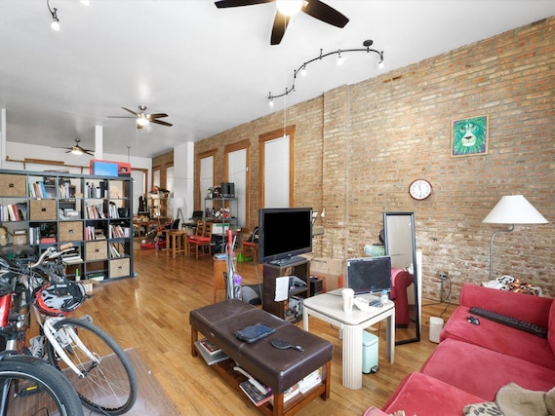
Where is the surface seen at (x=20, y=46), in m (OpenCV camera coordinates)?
(-3.26, -2.05, 3.35)

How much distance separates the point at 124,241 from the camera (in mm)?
4856

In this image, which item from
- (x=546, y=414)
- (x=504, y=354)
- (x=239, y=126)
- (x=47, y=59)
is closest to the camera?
(x=546, y=414)

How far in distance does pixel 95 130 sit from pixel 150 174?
459 cm

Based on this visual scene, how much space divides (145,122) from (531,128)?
5901 mm

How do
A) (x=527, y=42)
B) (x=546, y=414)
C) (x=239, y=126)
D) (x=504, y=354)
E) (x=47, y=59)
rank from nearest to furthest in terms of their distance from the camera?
(x=546, y=414) → (x=504, y=354) → (x=527, y=42) → (x=47, y=59) → (x=239, y=126)

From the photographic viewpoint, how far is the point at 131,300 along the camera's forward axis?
3673 millimetres

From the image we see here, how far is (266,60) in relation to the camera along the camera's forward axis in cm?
381

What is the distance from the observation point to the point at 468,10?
2.81m

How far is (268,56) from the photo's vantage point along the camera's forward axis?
145 inches

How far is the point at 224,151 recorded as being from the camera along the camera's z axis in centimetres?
745

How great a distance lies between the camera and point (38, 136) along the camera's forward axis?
7742 mm

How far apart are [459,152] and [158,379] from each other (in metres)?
4.05

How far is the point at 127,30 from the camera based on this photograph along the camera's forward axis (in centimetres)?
307

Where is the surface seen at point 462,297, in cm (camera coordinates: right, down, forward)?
(158, 77, 233)

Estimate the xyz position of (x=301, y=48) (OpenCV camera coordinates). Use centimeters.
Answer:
(31, -208, 350)

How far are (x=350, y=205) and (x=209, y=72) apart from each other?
10.2 feet

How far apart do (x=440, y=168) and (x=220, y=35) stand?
3254 mm

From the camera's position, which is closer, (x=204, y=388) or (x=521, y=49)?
(x=204, y=388)

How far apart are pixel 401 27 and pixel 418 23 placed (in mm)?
177

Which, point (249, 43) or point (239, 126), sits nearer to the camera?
point (249, 43)

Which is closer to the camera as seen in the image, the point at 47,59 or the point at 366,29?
the point at 366,29

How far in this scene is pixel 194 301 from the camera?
11.9 feet
